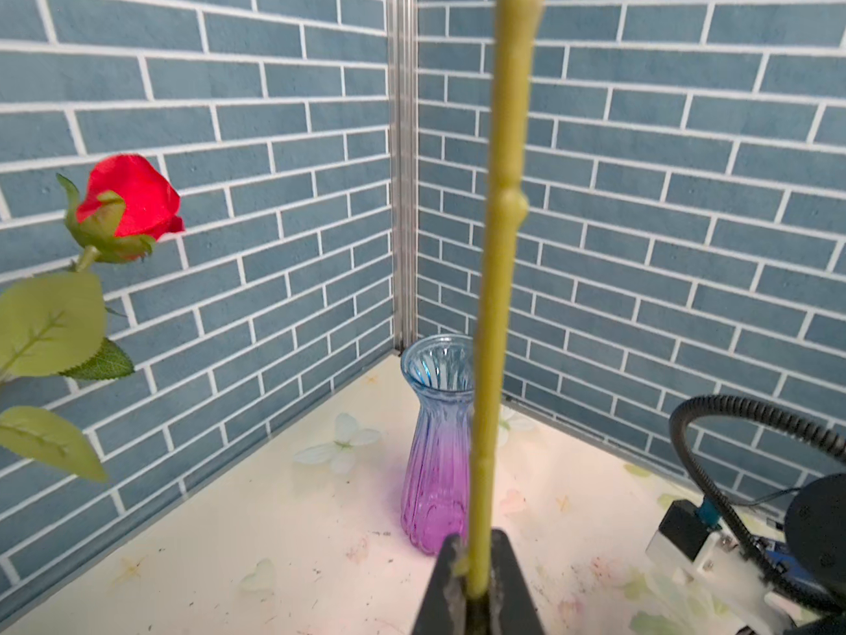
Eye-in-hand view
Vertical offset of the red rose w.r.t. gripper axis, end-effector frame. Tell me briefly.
Estimate: 2.5 cm up.

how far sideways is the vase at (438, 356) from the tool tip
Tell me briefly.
About 3.7 cm left.

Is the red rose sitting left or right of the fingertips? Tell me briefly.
Left, as far as I can tell.

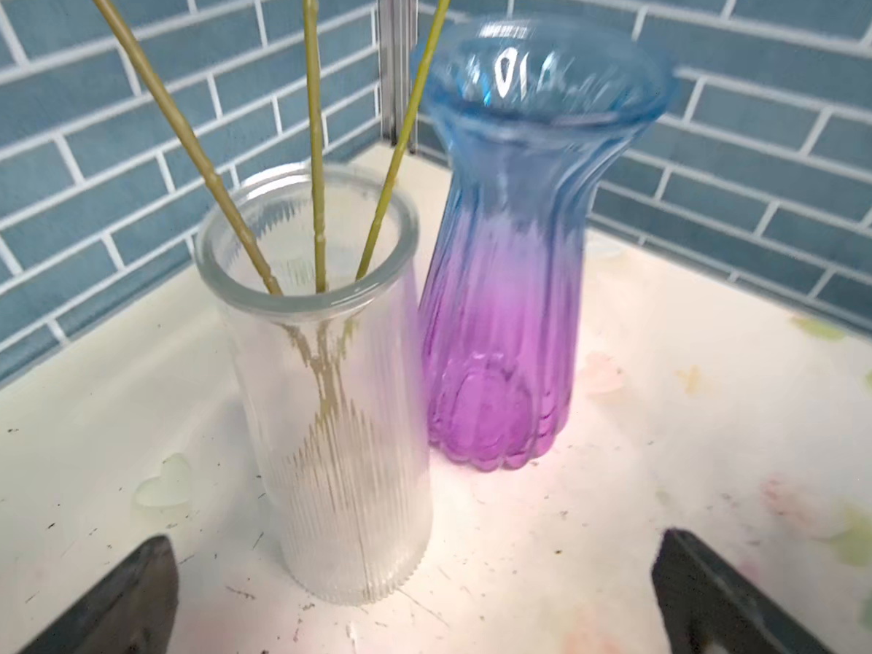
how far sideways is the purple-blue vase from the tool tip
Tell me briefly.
About 4.0 cm right.

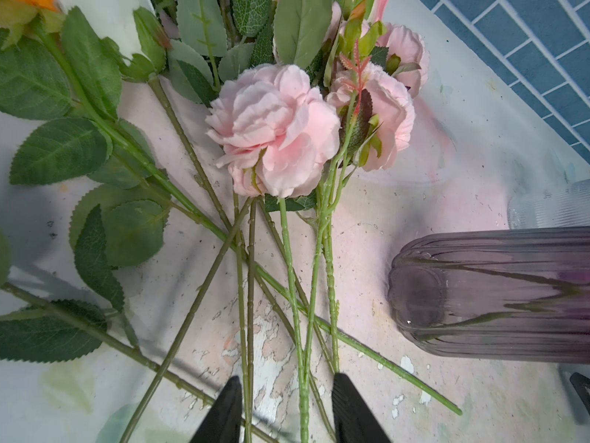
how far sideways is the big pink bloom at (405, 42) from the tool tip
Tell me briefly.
About 10.2 cm right.

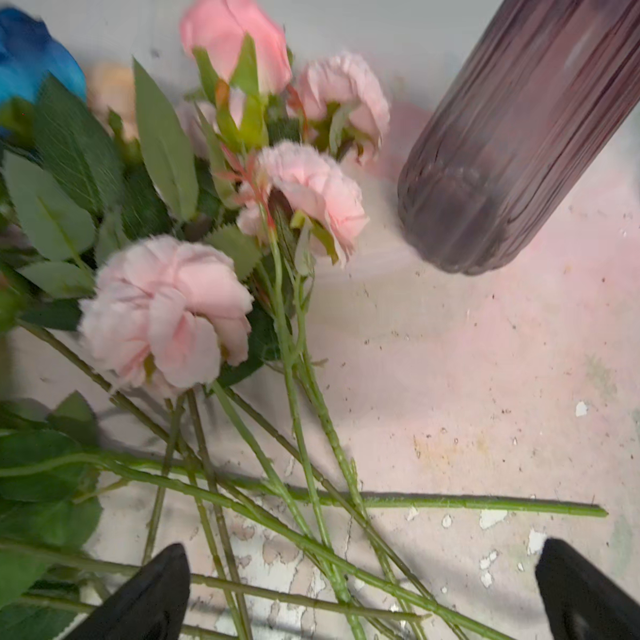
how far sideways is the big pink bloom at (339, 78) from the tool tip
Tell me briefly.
About 1.6 cm left.

